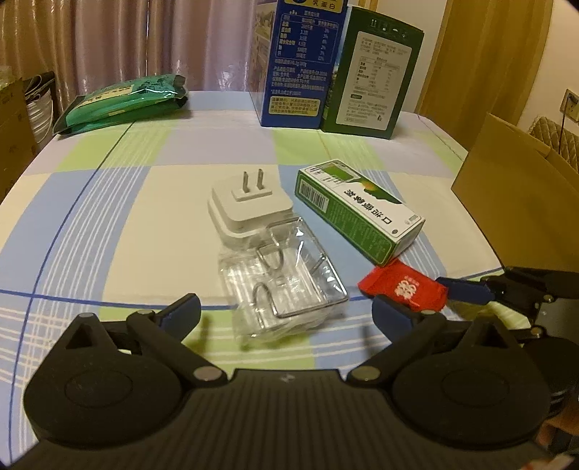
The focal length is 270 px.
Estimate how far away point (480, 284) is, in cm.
16.2
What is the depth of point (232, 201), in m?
0.20
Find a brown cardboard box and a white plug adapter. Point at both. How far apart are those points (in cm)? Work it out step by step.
Brown cardboard box: pixel (517, 188), depth ≈ 21.6 cm
White plug adapter: pixel (246, 203), depth ≈ 20.7 cm
Offset across the image ≈ 28.9 cm
Depth offset = 21.6 - 20.7 = 0.9 cm
Straight-line distance = √(offset across the image² + depth offset²) = √(28.9² + 0.9²) = 28.9 cm
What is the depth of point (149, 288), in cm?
17.1
